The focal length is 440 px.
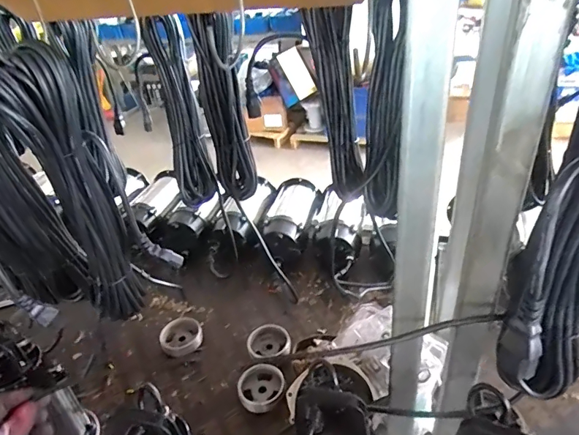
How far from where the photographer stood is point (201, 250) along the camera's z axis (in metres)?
1.182

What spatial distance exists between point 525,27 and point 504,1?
26mm

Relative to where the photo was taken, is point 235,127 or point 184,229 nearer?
point 235,127

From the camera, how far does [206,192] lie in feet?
2.798

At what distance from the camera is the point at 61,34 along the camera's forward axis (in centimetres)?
77.3

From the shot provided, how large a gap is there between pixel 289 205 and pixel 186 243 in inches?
11.69

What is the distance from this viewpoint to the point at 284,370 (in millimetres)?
868

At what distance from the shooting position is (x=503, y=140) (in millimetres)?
374

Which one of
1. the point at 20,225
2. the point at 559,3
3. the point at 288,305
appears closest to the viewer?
the point at 559,3

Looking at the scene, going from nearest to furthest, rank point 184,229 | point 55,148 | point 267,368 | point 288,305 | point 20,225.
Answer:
point 55,148 < point 20,225 < point 267,368 < point 288,305 < point 184,229

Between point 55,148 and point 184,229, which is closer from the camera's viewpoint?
point 55,148

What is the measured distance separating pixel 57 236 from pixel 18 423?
215mm

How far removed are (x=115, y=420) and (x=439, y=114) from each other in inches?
18.34

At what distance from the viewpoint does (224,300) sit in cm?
108.3

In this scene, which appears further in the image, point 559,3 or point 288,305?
point 288,305

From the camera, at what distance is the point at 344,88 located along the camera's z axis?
2.258 ft

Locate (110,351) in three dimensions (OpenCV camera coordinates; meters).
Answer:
(-0.390, 0.291, 0.964)

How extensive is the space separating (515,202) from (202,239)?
2.967 ft

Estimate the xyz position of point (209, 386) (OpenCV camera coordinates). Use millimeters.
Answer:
(-159, 335, 877)

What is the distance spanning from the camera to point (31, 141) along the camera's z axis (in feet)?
1.379

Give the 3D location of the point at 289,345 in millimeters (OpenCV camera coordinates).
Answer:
(-1, 262, 907)

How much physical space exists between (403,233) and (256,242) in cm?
73.3

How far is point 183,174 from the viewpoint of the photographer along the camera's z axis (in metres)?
0.833
